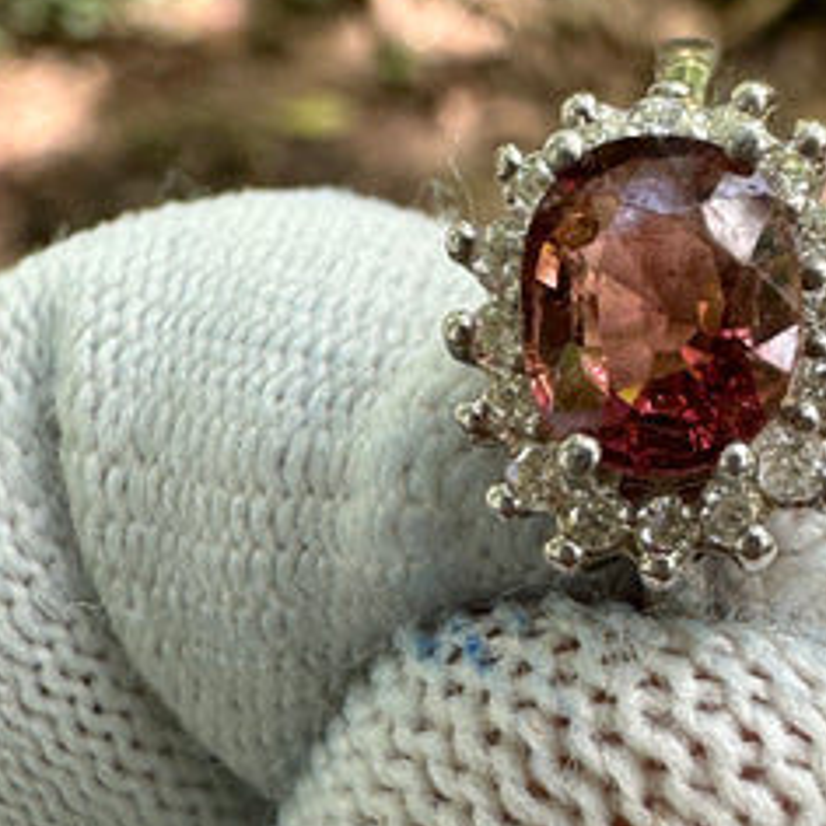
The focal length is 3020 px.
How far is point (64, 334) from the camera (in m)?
0.089
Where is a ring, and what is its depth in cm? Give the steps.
Location: (670, 327)
Opposite edges: (642, 579), (698, 47)
Apparent size = √((698 − 642)² + (579 − 47)²) = 535 px
True size ≈ 1.4 cm
Distance = focal length × true size ÷ apparent size = 3020 × 1.4 ÷ 535 = 7.9 cm
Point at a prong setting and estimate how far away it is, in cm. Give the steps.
Location: (740, 467)
Opposite edges: (642, 579), (705, 47)
Apparent size = √((705 − 642)² + (579 − 47)²) = 536 px
True size ≈ 1.4 cm
Distance = focal length × true size ÷ apparent size = 3020 × 1.4 ÷ 536 = 7.9 cm
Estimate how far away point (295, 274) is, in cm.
8.9
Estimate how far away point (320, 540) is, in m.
0.083
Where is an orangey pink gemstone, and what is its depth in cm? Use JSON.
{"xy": [659, 306], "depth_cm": 7.7}
